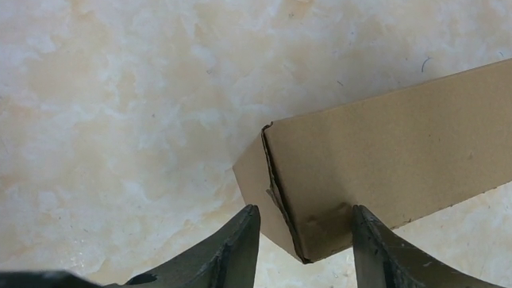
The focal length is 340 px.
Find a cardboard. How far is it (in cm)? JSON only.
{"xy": [409, 150], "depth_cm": 16.0}
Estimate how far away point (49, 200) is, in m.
0.277
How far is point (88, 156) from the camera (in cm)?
28.6
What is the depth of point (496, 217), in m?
0.390
